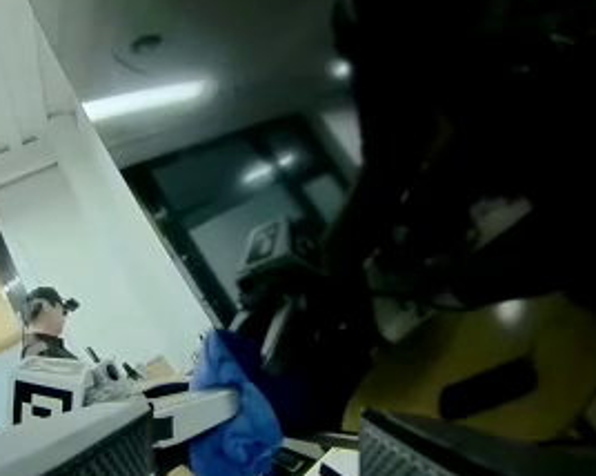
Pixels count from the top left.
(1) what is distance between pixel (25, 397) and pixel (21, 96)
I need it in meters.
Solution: 2.40m
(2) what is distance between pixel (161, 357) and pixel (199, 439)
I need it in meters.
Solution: 2.19m
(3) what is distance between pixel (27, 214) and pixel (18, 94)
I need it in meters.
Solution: 0.87m
